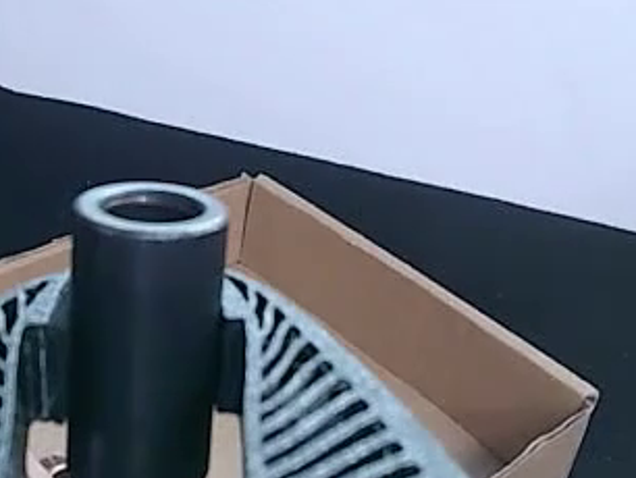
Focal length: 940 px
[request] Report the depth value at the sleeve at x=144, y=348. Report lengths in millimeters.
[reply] 119 millimeters, roughly.
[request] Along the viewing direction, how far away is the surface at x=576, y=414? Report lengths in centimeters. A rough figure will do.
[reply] The surface at x=576, y=414 sits about 31 centimeters away.
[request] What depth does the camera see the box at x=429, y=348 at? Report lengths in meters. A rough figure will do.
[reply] 0.35 meters.
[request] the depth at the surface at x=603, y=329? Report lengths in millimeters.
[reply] About 420 millimeters from the camera.
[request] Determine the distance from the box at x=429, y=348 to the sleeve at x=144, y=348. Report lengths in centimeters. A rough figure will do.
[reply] Close to 24 centimeters.
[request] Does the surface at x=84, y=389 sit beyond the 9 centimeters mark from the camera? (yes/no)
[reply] Yes
